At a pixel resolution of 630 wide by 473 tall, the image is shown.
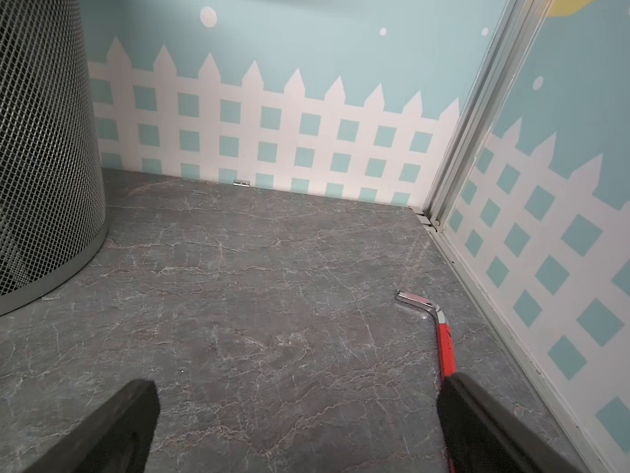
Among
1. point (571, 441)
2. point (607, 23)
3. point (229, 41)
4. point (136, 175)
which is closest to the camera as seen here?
point (571, 441)

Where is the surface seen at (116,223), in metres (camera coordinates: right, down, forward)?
(-0.233, -0.015, 0.341)

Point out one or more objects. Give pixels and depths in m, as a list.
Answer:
- hex key (441, 332): 0.297 m

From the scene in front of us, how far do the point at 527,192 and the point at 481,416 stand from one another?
378mm

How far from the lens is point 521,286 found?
1.204 feet

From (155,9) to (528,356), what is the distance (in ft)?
1.912

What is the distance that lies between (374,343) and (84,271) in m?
0.279

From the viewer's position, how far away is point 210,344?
0.811 feet

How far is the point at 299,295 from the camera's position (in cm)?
31.1

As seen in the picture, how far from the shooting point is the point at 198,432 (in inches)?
7.71

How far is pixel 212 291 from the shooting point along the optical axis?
29.0cm

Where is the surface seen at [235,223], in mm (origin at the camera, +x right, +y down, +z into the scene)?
(-105, -16, 389)

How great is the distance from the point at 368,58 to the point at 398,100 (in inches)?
2.88

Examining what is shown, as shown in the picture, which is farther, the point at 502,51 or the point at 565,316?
the point at 502,51

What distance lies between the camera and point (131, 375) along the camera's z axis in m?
0.214

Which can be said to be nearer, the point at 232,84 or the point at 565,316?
the point at 565,316

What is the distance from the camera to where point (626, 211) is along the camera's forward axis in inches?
10.90

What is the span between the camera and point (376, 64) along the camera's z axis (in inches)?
17.13
